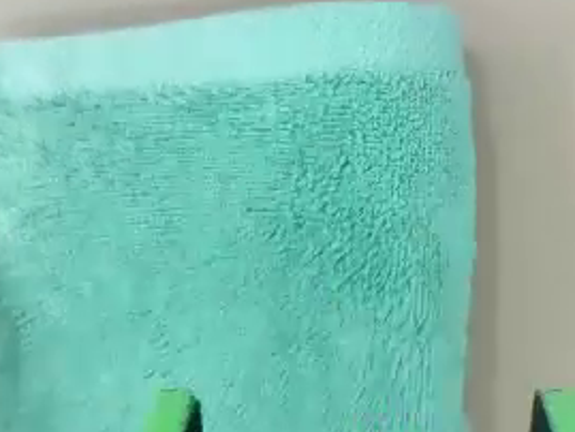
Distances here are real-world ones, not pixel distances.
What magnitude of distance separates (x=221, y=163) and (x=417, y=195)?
5.7 cm

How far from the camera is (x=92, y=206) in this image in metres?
0.231

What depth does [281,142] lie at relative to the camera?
0.704ft

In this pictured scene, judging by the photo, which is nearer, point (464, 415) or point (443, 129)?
point (443, 129)

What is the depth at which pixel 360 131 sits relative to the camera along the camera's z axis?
0.206 m

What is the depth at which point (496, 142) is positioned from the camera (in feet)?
0.748

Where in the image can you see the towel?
(223, 251)

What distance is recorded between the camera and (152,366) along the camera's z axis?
229mm

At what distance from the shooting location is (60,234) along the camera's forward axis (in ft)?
0.767

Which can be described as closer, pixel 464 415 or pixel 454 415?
pixel 454 415

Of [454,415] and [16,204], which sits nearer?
[454,415]

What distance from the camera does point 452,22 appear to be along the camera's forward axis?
20.3 centimetres

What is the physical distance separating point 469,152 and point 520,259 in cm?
4.3

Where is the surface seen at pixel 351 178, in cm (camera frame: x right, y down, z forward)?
(1.7, -1.0, 20.9)

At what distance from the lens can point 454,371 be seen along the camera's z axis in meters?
0.209

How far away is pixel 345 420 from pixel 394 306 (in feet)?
0.120

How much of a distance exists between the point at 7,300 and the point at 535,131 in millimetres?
174

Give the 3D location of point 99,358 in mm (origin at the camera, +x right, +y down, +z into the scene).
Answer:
(-58, 43, 232)
